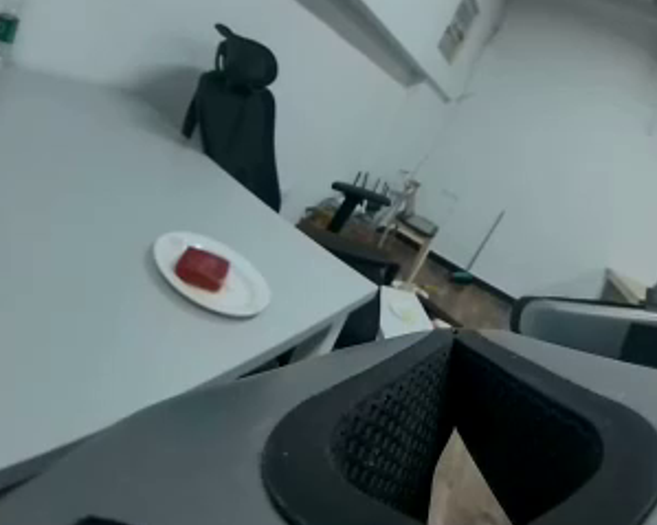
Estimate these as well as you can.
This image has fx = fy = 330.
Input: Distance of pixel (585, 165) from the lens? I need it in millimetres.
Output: 2112 mm.
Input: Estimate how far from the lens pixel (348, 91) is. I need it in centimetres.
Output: 178.1 cm.
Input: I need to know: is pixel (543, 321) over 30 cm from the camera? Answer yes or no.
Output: No.
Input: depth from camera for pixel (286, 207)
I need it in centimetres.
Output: 207.0 cm.
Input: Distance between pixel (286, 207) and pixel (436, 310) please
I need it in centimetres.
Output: 114.0 cm.
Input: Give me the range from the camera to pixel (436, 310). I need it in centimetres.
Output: 212.9 cm.
